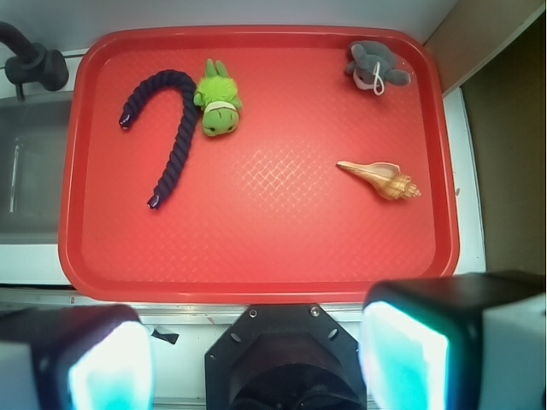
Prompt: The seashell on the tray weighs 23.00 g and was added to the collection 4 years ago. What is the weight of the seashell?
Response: The seashell weighs 23.00 g.

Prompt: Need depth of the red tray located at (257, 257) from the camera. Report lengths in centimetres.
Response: 28.5

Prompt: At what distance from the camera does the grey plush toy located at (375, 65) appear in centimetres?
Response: 27.3

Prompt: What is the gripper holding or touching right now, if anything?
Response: Nothing, it's empty

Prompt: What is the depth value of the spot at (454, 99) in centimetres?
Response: 31.9

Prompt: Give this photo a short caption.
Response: Assorted small items on a tray

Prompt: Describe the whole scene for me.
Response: A red tray sits beside a grey sink with a black tap, and it holds a dark rope, a green plush toy, a grey plush toy and a tan spiral seashell. Black gripper parts with bright, glowing surfaces show at the bottom of the view.

